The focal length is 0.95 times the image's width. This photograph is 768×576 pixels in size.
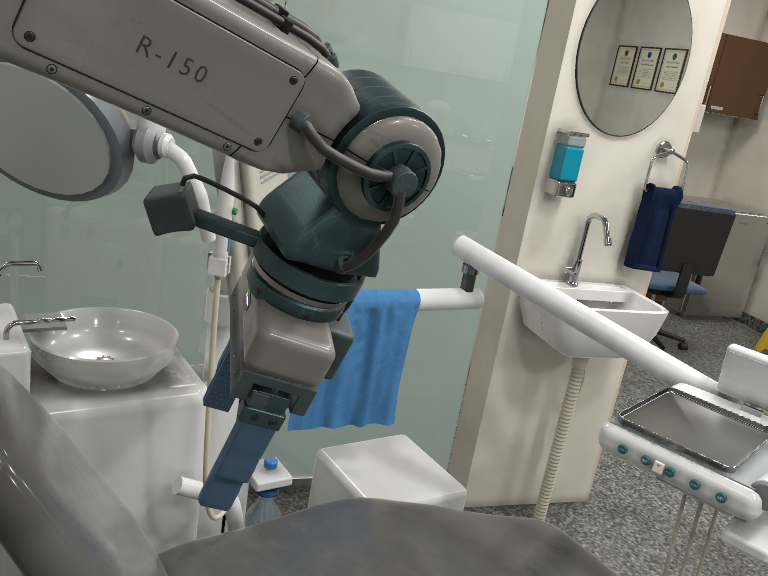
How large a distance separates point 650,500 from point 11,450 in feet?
8.674

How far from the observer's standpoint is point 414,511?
1.674m

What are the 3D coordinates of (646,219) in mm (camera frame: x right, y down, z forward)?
(850, -222, 2363)

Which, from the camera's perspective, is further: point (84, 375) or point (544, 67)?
point (544, 67)

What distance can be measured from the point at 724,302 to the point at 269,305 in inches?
226.75

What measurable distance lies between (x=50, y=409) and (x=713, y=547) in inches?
92.80

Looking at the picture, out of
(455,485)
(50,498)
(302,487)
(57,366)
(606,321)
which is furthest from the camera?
(302,487)

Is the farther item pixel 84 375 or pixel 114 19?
pixel 84 375

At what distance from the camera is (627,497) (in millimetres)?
2895

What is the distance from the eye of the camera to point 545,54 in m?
2.267

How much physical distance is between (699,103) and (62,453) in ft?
7.105

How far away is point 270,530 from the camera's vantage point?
58.83 inches

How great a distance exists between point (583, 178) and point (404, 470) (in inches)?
42.43

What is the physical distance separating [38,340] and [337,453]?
0.907 m

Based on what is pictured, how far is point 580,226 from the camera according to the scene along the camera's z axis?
2389 mm

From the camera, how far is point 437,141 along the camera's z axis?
1.288 ft

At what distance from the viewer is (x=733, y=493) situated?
3.992 feet

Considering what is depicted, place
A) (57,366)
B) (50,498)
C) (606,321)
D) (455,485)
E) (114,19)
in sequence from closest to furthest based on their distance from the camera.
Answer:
(114,19), (50,498), (57,366), (606,321), (455,485)

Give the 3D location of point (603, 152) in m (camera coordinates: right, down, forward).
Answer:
(0.699, -0.431, 2.322)

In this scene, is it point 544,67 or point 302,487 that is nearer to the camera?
point 544,67

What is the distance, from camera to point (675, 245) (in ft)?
14.217

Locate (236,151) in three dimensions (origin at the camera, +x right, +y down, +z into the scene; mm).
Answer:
(-71, -66, 351)

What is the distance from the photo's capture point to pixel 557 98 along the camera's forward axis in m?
2.211
